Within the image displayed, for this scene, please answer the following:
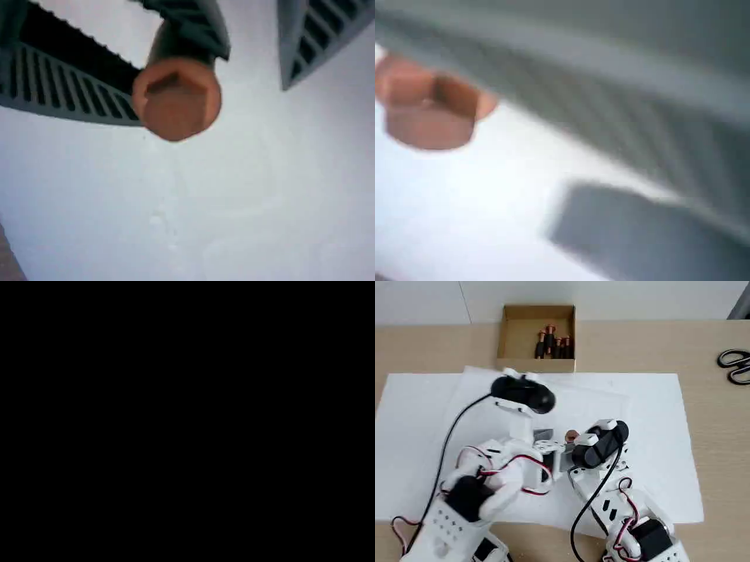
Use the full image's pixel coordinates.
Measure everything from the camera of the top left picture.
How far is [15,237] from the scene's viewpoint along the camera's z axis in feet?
0.73

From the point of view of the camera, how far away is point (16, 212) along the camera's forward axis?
0.743 ft

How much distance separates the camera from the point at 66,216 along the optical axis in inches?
9.29

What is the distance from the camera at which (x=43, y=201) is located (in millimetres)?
234

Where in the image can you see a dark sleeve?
(175, 48)
